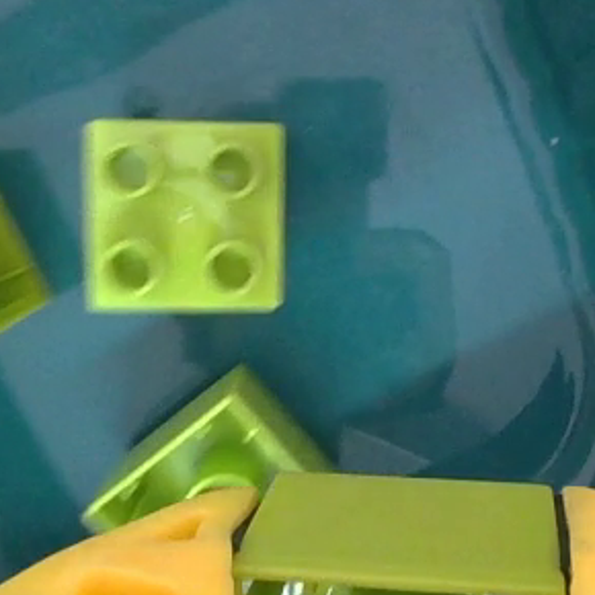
To list the square green brick located at (x=468, y=587) ahead of the lime square lego located at (x=185, y=197) when naming things across the image from one edge to the other, which edge, right or left, do you begin at?
Answer: Right
Suppose a depth-based mist overlay is applied to the picture. Which of the lime square lego located at (x=185, y=197) or the square green brick located at (x=468, y=587) would be hidden less by the mist?
Answer: The square green brick
A person stands across from the camera looking straight at it. To that person, is the square green brick located at (x=468, y=587) on the left or right side of the lime square lego located at (x=185, y=197)?
Answer: Left
Pulled directly away from the camera, would the square green brick located at (x=468, y=587) lead the way ahead of the lime square lego located at (x=185, y=197)?
Answer: No
If you pan a magnifier upward starting at the photo's bottom edge, which of the lime square lego located at (x=185, y=197) or the square green brick located at (x=468, y=587) does it pass over first?
Answer: The square green brick
